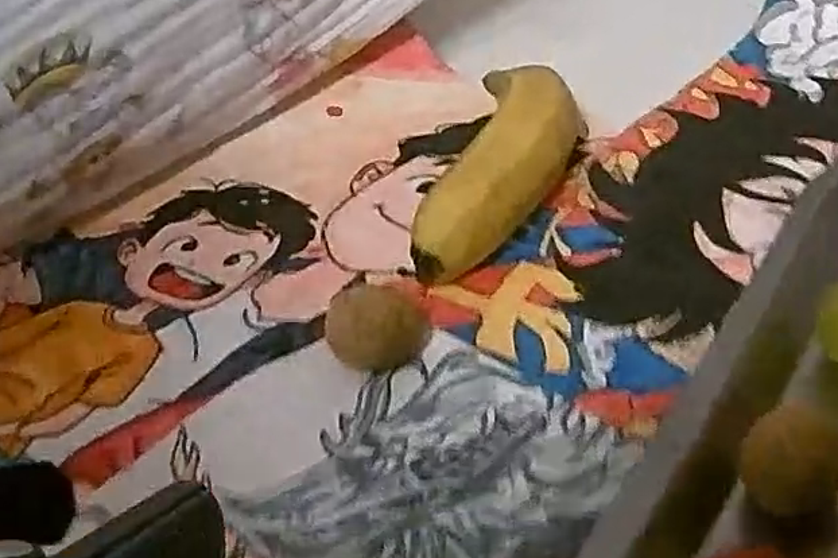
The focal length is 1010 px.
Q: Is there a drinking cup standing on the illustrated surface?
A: No, there is no drinking cup on the illustrated surface.
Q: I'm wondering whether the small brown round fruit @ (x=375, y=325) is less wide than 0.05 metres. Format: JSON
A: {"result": true}
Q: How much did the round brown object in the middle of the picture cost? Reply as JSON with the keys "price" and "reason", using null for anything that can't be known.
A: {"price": null, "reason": "The photo doesn't show what the object cost."}
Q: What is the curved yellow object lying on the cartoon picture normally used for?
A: Eating as food
